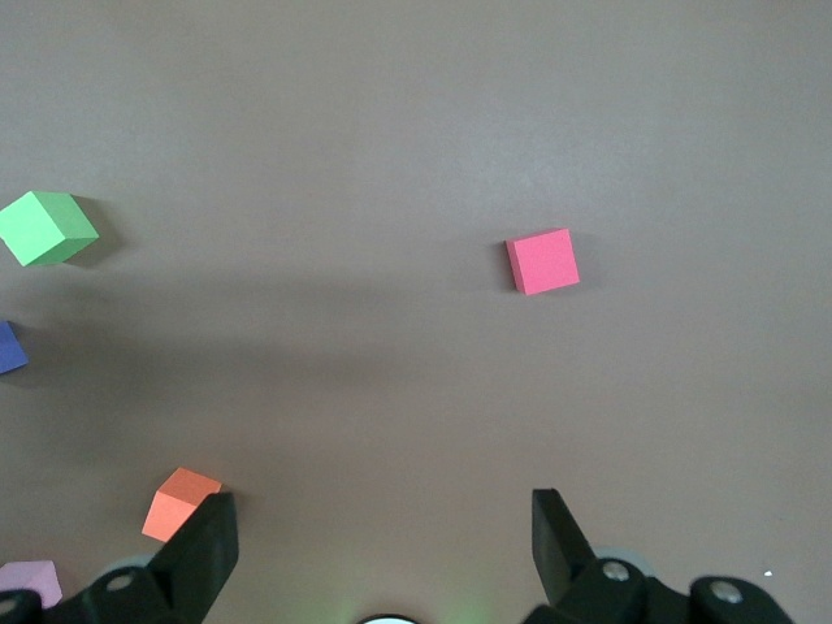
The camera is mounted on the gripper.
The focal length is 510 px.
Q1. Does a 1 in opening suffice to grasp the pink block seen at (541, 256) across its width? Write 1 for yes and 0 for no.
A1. 0

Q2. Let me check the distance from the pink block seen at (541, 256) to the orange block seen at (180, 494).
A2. 20.2 in

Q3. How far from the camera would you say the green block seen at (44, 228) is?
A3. 20.9 in

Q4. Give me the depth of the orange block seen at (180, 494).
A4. 24.0 in

